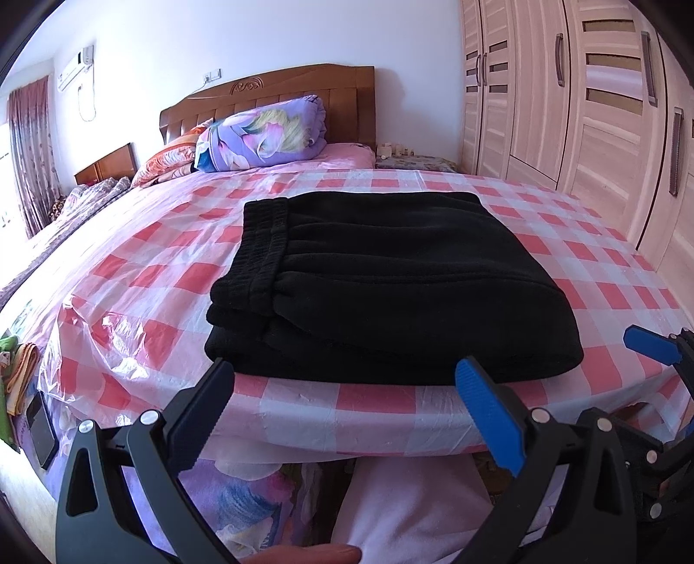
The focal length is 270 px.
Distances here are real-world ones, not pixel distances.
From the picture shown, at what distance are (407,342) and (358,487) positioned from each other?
8.37 inches

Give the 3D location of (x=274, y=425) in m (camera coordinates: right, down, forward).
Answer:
(-0.055, 0.106, 0.182)

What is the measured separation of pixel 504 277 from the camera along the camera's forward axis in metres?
0.16

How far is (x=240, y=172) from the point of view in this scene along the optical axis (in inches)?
46.59

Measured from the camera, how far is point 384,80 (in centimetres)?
139.2

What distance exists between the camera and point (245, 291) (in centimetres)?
15.8

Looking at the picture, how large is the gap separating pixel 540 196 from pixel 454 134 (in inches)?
55.07

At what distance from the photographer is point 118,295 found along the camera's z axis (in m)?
0.28

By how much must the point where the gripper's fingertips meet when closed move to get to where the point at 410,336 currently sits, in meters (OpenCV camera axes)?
(0.037, -0.007, 0.016)

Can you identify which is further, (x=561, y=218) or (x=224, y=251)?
(x=561, y=218)

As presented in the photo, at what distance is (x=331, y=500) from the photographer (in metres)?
0.27

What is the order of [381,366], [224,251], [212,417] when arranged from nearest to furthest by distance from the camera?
[212,417] < [381,366] < [224,251]

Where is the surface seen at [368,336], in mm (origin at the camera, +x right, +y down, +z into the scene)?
(13, 27, 147)

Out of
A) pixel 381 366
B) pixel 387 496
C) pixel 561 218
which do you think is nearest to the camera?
pixel 381 366

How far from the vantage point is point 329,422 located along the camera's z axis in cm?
17.3

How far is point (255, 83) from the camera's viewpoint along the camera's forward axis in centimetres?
139.6

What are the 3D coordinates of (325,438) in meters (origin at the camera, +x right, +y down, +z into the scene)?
(-0.015, 0.116, 0.182)

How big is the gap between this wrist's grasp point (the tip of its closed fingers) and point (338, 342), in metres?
0.03

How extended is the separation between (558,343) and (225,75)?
2330 millimetres

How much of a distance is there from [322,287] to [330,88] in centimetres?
176.6

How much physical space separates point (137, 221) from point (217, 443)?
36.88 inches

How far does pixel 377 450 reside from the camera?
185 millimetres

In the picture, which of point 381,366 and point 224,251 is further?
point 224,251

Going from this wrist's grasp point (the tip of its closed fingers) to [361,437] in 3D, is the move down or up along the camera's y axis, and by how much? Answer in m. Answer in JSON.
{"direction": "down", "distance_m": 0.076}

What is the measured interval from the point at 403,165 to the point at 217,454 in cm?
160.9

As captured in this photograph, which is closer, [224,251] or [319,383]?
[319,383]

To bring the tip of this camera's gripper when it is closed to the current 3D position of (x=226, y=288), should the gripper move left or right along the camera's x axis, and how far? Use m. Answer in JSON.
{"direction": "left", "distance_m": 0.077}
